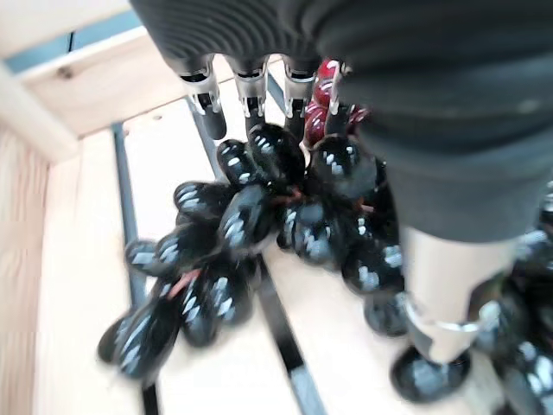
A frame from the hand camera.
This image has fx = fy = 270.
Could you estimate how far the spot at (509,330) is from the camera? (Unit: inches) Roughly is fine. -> 4 in
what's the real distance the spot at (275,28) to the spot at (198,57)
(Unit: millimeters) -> 35 mm
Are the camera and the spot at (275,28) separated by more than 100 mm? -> no
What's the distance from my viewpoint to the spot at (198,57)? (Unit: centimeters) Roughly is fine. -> 9 cm
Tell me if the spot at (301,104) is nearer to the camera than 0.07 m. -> no
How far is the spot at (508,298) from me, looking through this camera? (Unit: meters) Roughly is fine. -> 0.10 m
